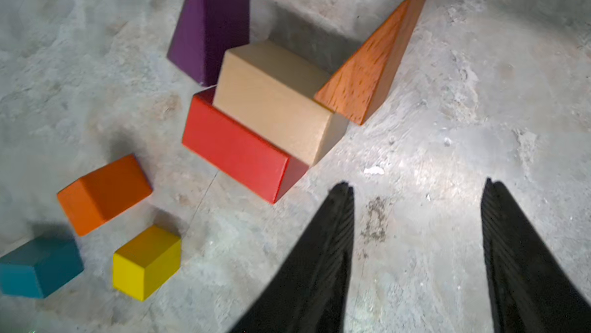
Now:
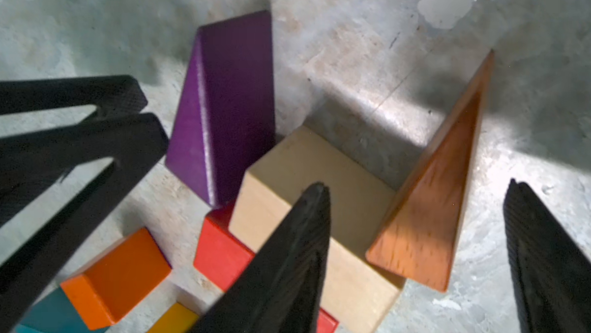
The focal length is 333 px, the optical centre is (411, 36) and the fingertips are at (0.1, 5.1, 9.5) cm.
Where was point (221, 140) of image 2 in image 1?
[210, 36]
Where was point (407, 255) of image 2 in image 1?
[342, 96]
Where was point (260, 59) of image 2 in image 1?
out of view
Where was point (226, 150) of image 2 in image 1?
[213, 44]
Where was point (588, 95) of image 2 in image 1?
out of view
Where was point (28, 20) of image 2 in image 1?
out of view
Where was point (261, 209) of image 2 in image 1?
[240, 79]
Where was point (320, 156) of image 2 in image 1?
[283, 57]
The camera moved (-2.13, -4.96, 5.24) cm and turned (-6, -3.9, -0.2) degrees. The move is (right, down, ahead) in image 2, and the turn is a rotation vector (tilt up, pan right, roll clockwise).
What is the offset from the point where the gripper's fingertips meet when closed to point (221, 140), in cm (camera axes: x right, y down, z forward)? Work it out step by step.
In image 1: (210, 36)
Lens distortion: small
With the camera's turn undone = (210, 36) rotated by (6, 3.9, 0.2) degrees = (239, 1)
Shift in y = 1 - 140 = -139 px
Pixels from centre = 1 - 36 = -35 px
Depth = (focal length * move down - pixels from centre * move ahead) / shift = (333 * (-4.96) - (-35) * 5.24) / (-139) = (-1651.68 - (-183.4)) / (-139) = -1468.28 / (-139) = 10.6 cm
Right of the camera: about -6.1 cm
Down from the camera: about 3.1 cm
Offset = (right, down, depth) - fingertips = (-6.1, 3.1, 10.6) - (0.1, 5.1, 9.5) = (-6.2, -2.0, 1.1) cm
Would closing now pinch that exact spot? no
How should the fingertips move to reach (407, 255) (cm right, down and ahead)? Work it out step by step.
In image 1: (342, 96)
Lens distortion: small
With the camera's turn undone = (342, 96) rotated by (6, 3.9, 0.2) degrees = (366, 60)
Shift in y = 60 - 255 = -195 px
Pixels from centre = 60 - 36 = 24 px
Depth = (focal length * move down - pixels from centre * move ahead) / shift = (333 * (-4.96) - 24 * 5.24) / (-195) = (-1651.68 - 125.76) / (-195) = -1777.44 / (-195) = 9.1 cm
Right of the camera: about -0.1 cm
Down from the camera: about 5.6 cm
Offset = (right, down, depth) - fingertips = (-0.1, 5.6, 9.1) - (0.1, 5.1, 9.5) = (-0.2, 0.5, -0.4) cm
Would closing now pinch that exact spot? yes
